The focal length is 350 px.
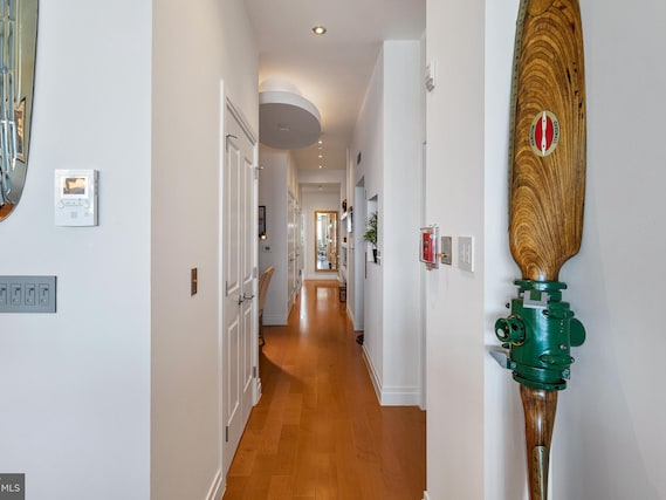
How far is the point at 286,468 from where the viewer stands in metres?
2.08

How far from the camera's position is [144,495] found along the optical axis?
3.52 ft

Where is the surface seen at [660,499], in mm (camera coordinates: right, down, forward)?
(689, 526, 766)

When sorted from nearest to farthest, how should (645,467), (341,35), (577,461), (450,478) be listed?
(645,467) → (577,461) → (450,478) → (341,35)

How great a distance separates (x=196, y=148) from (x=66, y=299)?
78 cm

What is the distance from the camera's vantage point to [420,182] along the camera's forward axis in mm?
3006

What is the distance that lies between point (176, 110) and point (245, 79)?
140cm

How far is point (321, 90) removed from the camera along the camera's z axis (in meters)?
4.06

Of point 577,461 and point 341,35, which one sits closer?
point 577,461

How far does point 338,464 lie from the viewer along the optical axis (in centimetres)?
215

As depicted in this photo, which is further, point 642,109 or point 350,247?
point 350,247

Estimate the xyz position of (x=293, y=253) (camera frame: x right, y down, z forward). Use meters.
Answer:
(-0.82, 0.07, 7.02)

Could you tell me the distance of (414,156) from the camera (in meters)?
3.03

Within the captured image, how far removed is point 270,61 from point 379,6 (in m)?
1.23

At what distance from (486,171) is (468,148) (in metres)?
0.17

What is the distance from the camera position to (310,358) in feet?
13.3

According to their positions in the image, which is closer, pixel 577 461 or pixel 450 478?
pixel 577 461

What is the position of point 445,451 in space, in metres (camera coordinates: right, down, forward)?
(0.48, 0.86, 1.52)

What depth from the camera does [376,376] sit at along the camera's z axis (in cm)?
330

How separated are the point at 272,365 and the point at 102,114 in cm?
321

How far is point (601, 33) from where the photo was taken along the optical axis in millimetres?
931

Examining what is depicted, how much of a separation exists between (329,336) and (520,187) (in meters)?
4.25

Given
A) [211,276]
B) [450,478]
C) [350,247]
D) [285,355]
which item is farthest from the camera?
[350,247]
